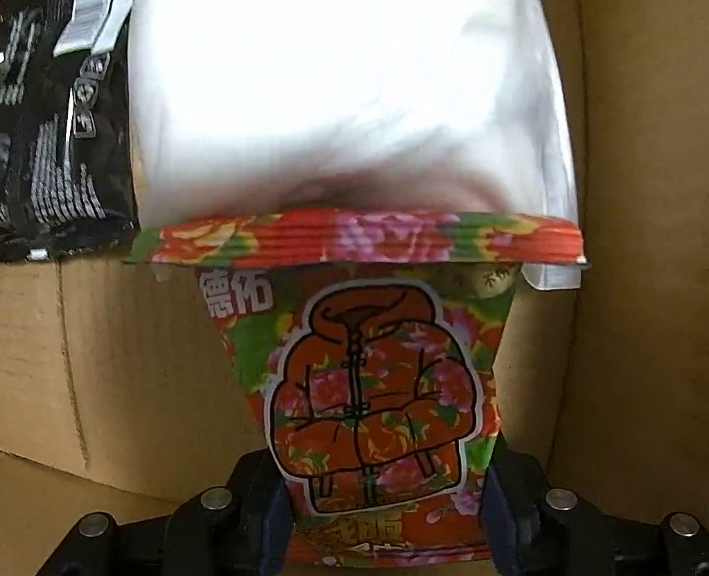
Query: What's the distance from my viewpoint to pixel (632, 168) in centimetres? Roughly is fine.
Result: about 9 centimetres
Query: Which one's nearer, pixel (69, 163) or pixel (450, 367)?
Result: pixel (450, 367)
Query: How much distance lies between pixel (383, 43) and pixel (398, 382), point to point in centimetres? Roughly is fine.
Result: about 6 centimetres
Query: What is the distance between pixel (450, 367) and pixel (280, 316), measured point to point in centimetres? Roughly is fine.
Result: about 3 centimetres
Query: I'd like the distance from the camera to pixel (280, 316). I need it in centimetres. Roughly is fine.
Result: about 8 centimetres
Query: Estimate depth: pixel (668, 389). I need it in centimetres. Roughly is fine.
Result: about 7 centimetres
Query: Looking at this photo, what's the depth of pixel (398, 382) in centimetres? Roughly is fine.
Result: about 8 centimetres
